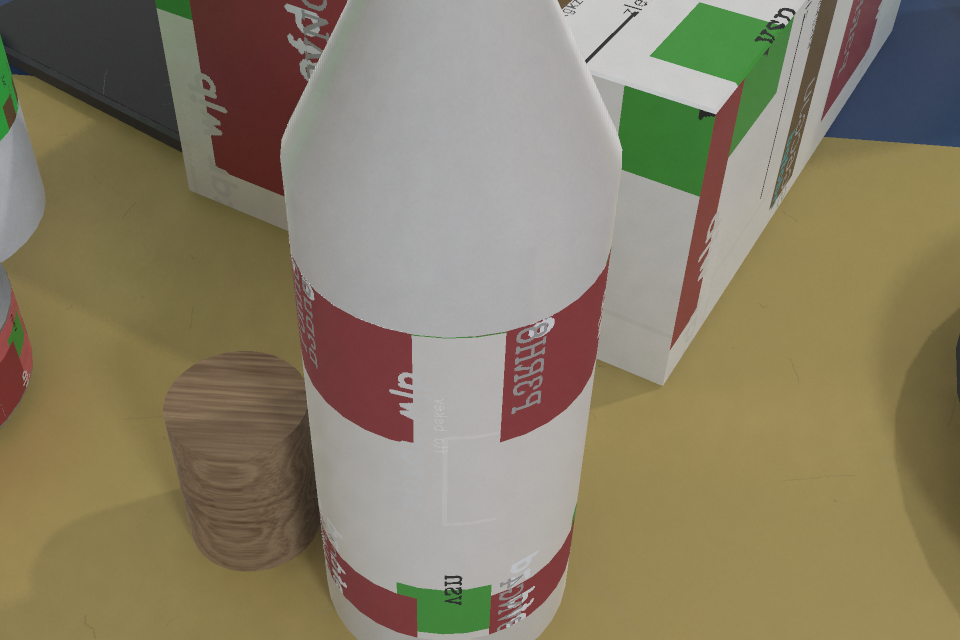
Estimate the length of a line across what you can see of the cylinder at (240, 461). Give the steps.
Actual size ≈ 5.8 cm
Edge pixels: (228, 352), (253, 571)
Apparent size = √((253 − 228)² + (571 − 352)²) = 220 px
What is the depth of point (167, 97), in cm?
45.2
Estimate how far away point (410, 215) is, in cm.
19.1
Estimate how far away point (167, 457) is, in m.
0.33
